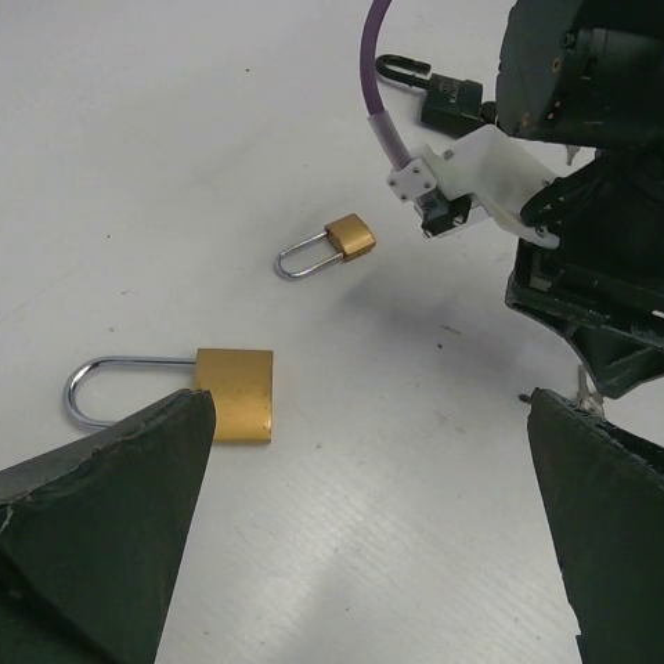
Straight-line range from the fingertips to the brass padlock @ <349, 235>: 0.25 m.
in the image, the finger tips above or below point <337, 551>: Above.
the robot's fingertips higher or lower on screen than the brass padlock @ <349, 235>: Lower.
